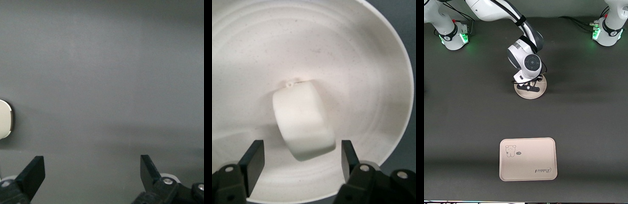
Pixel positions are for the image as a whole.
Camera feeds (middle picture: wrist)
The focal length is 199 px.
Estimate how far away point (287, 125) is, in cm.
14.0
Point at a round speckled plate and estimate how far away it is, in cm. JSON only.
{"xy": [213, 61], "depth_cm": 15.5}
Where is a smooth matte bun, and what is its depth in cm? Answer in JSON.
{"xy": [302, 125], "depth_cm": 14.1}
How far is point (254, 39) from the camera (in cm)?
15.3
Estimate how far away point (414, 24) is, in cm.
16.5
